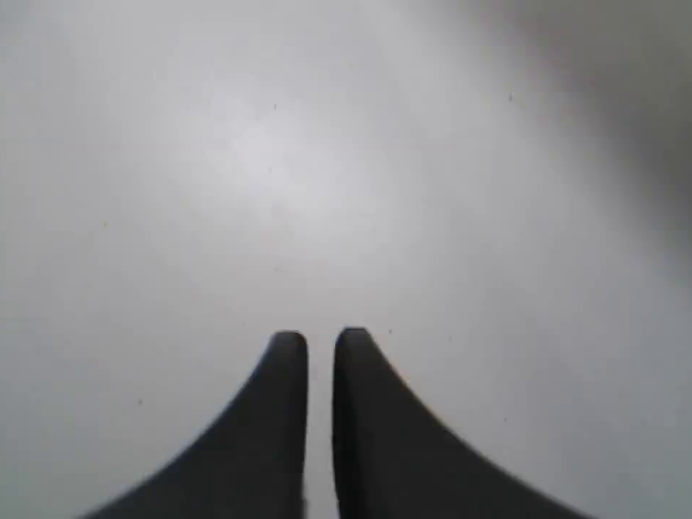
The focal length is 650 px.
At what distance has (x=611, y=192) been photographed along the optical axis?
275 mm

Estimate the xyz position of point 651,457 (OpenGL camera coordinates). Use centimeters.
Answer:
(11.6, -7.5, -26.2)

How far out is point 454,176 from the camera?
0.270 meters

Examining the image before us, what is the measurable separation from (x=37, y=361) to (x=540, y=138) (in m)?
0.222

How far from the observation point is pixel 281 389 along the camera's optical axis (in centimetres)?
9.3

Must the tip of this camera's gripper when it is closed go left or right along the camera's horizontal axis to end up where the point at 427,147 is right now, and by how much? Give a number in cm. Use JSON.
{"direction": "right", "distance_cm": 3.9}

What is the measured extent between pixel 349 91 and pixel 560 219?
0.335 feet

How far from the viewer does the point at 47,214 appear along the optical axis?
259 millimetres

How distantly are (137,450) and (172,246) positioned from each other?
0.079 meters

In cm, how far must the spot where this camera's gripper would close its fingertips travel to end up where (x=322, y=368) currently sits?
13.6

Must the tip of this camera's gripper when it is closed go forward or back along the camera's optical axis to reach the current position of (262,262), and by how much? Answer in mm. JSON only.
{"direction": "forward", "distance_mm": 139}

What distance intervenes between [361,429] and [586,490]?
0.679 feet

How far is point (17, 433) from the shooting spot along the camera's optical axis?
245 mm

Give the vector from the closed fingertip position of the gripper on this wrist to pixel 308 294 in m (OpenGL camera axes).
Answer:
(-0.010, 0.008, -0.138)

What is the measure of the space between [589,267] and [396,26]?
0.424 ft

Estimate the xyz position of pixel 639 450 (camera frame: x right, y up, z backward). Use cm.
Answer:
(11.2, -7.2, -26.2)

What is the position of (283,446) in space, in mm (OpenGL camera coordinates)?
(-7, -22, -78)

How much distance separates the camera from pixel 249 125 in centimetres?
27.1

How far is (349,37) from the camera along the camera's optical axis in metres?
0.278

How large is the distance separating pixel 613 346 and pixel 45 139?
0.246 meters

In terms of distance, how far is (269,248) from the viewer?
263 millimetres

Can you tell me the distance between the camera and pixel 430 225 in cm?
26.7
